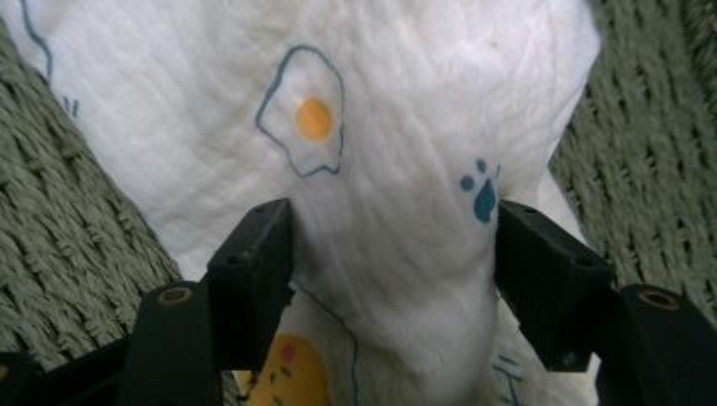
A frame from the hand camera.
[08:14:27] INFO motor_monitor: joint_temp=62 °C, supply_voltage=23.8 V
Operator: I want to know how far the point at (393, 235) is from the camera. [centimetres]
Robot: 8.4 centimetres
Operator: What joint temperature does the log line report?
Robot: The log line reports a joint temperature of 62 °C.
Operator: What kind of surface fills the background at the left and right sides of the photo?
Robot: Greenish-grey woven surface
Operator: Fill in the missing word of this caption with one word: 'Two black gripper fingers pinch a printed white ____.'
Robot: Cloth
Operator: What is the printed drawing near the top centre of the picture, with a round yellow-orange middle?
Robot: A fried egg
